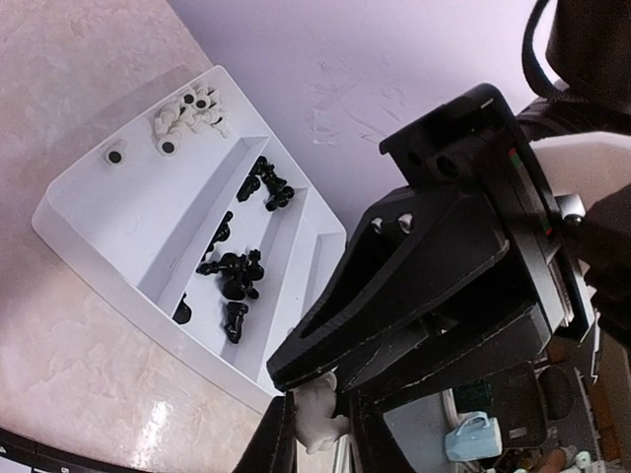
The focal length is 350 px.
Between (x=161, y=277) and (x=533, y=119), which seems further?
(x=161, y=277)

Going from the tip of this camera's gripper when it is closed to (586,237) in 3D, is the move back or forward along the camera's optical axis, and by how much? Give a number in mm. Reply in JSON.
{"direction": "back", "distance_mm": 35}

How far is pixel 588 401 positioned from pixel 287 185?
3.651 metres

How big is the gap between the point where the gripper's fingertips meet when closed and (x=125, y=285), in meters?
0.131

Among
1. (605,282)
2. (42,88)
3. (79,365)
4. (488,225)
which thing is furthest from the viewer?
(42,88)

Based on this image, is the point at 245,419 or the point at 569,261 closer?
the point at 569,261

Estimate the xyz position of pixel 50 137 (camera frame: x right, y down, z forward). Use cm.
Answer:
(-17.9, -6.7, 18.1)

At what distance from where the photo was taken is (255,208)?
36.3 centimetres

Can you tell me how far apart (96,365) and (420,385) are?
175 millimetres

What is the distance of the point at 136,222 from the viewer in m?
0.224

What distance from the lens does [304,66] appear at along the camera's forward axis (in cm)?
46.1

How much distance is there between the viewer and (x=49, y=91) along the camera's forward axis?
18.6 centimetres

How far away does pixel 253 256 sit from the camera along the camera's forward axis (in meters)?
0.318

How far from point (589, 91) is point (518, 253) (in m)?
0.087

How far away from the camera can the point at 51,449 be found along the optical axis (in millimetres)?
109

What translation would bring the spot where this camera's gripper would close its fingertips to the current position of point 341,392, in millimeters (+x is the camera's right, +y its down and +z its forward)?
(6, -5, 2)

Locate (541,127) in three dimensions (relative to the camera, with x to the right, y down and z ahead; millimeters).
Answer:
(88, -43, 112)

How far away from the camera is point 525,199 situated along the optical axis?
8.5 centimetres

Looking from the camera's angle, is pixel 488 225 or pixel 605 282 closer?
pixel 605 282

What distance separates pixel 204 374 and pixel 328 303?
0.530 feet

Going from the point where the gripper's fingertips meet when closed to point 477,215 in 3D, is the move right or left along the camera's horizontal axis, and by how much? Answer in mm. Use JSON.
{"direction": "right", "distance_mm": 40}

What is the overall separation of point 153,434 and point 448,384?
0.587ft

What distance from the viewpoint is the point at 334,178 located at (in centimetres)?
56.6

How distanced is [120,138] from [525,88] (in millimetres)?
511

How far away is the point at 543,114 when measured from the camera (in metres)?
0.117

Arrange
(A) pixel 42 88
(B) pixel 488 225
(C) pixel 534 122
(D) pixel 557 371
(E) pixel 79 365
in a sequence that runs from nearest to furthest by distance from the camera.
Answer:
(B) pixel 488 225
(C) pixel 534 122
(E) pixel 79 365
(A) pixel 42 88
(D) pixel 557 371

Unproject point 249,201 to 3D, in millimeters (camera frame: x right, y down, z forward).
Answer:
(-70, -37, 360)
